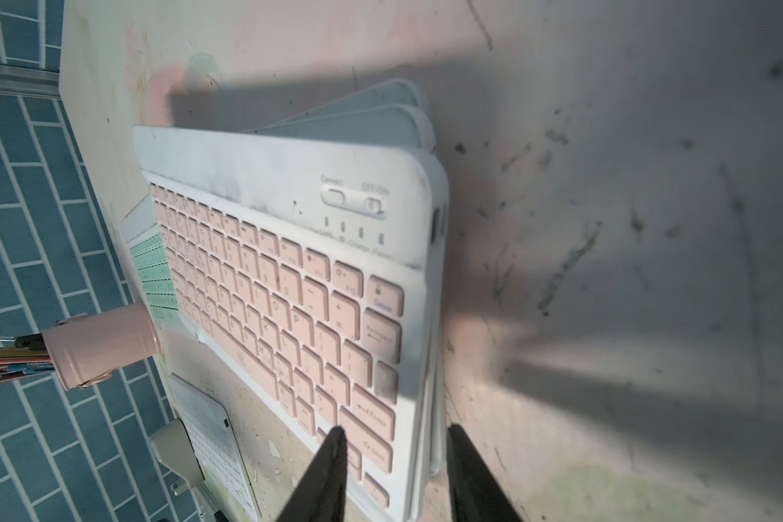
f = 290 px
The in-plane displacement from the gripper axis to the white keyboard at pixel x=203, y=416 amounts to 25 cm to the left and 25 cm down.
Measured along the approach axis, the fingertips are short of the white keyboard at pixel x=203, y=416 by 21 cm.
